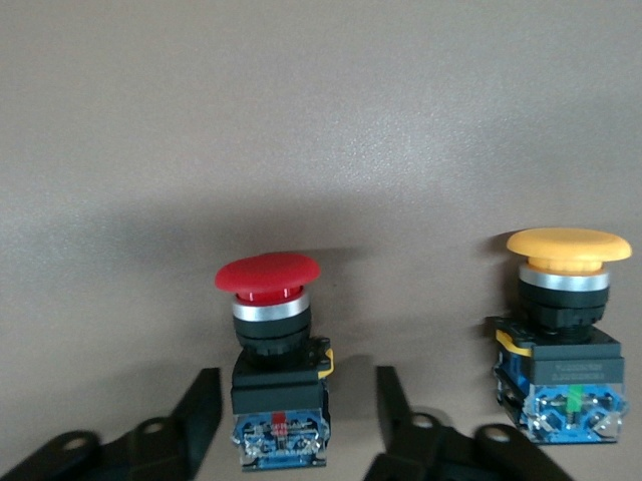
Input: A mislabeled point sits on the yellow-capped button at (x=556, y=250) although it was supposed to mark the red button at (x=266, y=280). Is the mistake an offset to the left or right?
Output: right
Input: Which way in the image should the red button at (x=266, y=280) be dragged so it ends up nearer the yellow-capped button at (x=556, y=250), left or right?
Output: right
